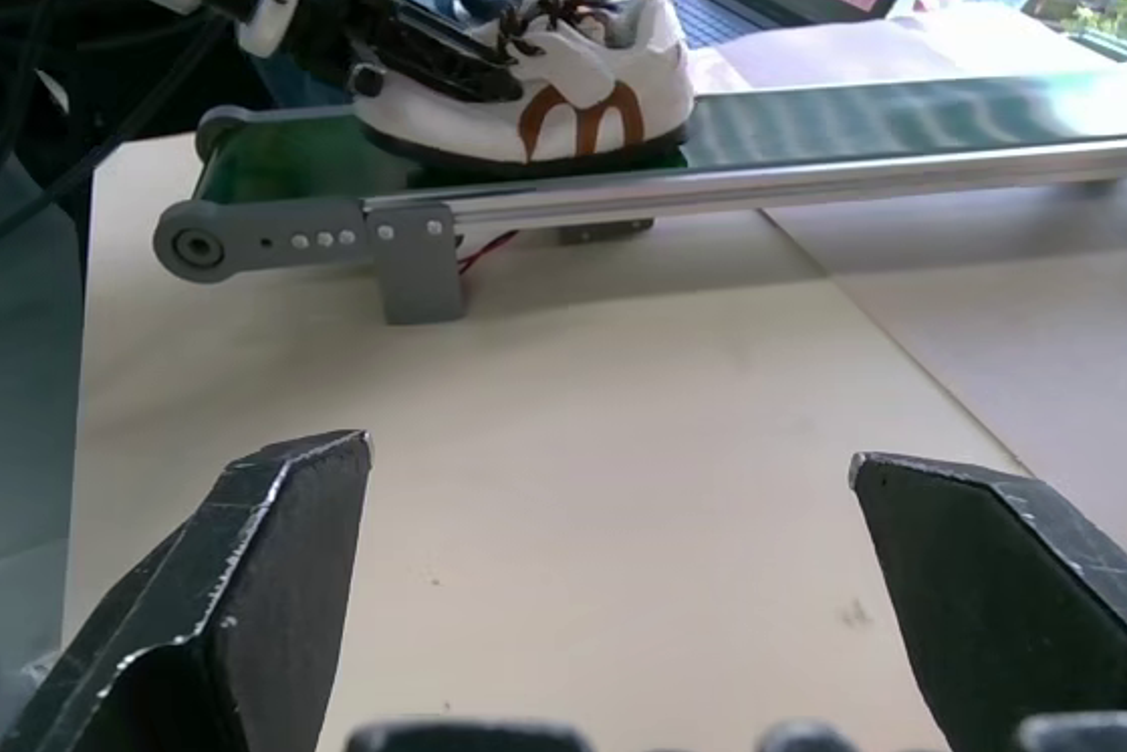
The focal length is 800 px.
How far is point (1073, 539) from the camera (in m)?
0.069
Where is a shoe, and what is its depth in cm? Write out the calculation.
Position in the image: (605, 103)
Endpoints: (523, 3), (523, 174)
Span in the image = 174 - 3 = 171 px
Real span: about 6.9 cm
Distance = focal length * real span / span in the image = 800 * 6.9 / 171 = 32.3 cm
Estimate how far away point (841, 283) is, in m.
0.426
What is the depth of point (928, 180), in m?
0.383
